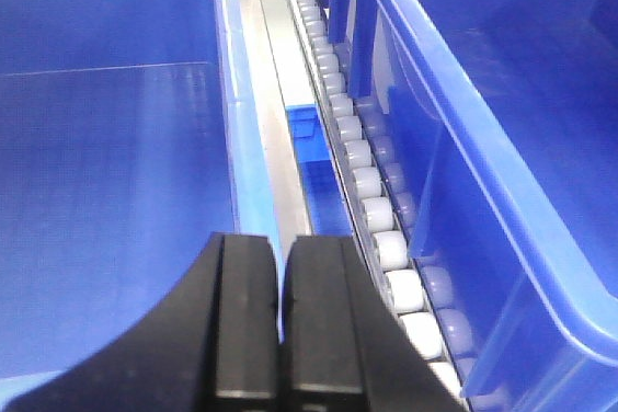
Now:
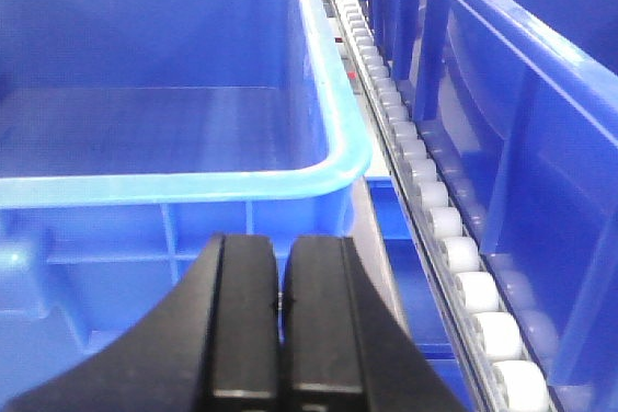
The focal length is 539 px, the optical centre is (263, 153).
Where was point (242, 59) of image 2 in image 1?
[172, 36]
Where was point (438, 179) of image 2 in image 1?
[372, 162]
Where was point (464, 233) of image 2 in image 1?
[394, 226]
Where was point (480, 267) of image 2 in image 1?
[408, 264]
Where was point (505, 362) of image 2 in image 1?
hidden
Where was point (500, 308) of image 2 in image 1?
[424, 308]
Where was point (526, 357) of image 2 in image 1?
[446, 357]
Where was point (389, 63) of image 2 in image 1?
[326, 11]
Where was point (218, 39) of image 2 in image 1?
[143, 18]
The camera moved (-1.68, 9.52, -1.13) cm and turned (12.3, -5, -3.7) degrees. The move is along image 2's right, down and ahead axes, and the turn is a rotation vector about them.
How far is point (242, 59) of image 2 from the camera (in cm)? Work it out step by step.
Match in image 1: (172, 36)
Lens distortion: small
Without the rotation = (172, 36) rotated by (-12.3, 5, 3.7) degrees = (225, 150)
Shift in y = 150 - 59 = 91 px
Pixels from centre = 150 - 153 = -3 px
Depth = (focal length * move down - pixels from centre * move ahead) / shift = (539 * 9.52 - (-3) * (-1.13)) / 91 = (5131.28 - 3.39) / 91 = 5127.89 / 91 = 56.4 cm
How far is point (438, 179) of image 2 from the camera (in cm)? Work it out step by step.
Match in image 1: (372, 162)
Lens distortion: small
Without the rotation = (372, 162) rotated by (-12.3, 5, 3.7) degrees = (421, 291)
Shift in y = 291 - 179 = 112 px
Pixels from centre = 291 - 153 = 138 px
Depth = (focal length * move down - pixels from centre * move ahead) / shift = (539 * 9.52 - 138 * (-1.13)) / 112 = (5131.28 - (-155.94)) / 112 = 5287.22 / 112 = 47.2 cm
